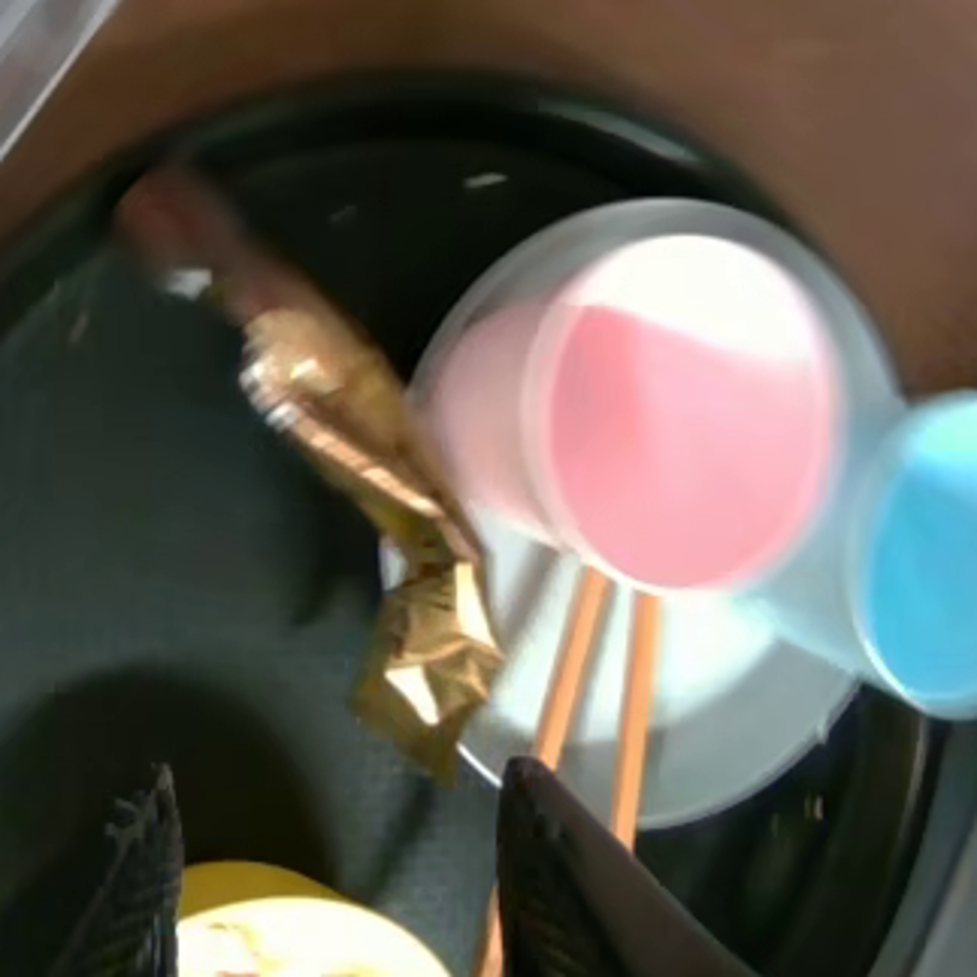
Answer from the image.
In a list sorted by increasing x-coordinate, would an object exactly at the image centre come before or after the round tray at column 86, row 582? -> after
In this photo, which edge of the wooden chopstick at column 548, row 721 faces toward the gold wrapper at column 322, row 382: left or right? -> left
If you swept your eyes down from the top edge of the picture, which of the pink cup at column 636, row 397 or the wooden chopstick at column 548, row 721 would you come to first? -> the pink cup
